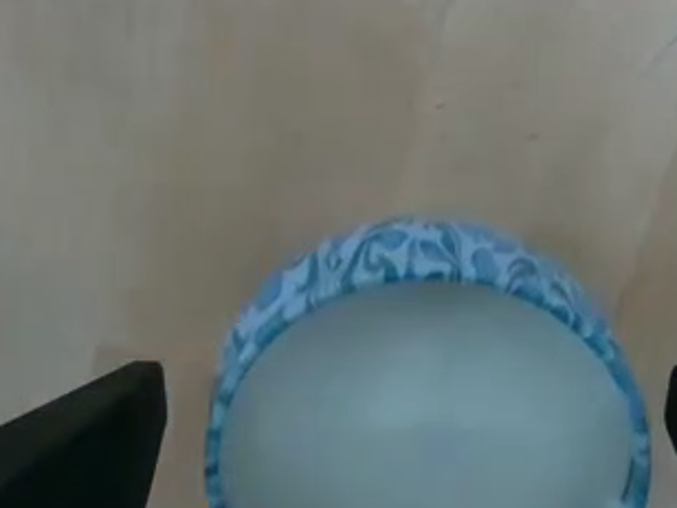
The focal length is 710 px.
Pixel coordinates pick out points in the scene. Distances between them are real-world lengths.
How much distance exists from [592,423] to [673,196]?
0.157 feet

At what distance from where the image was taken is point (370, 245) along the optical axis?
0.099 meters

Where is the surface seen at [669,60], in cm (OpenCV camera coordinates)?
(5.4, -3.2, 11.5)

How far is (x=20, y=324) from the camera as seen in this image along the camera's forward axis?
12.9 centimetres

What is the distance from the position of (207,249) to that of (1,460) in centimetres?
5.8

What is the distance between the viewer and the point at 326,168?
4.77 inches

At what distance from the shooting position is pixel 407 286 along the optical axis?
9.1 cm

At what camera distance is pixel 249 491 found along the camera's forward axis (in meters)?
0.098

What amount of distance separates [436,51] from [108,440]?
0.077 meters

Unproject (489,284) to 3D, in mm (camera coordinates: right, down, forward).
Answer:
(19, 4, 90)

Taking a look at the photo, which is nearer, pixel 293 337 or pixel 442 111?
pixel 293 337

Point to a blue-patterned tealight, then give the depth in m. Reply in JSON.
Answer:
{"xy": [420, 432], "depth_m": 0.095}

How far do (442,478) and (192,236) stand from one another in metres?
0.059

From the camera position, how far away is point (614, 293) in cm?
12.4

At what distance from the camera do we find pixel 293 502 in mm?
98

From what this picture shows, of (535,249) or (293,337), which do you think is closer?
(293,337)

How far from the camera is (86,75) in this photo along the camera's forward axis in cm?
12.0

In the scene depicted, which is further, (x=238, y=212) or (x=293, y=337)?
(x=238, y=212)
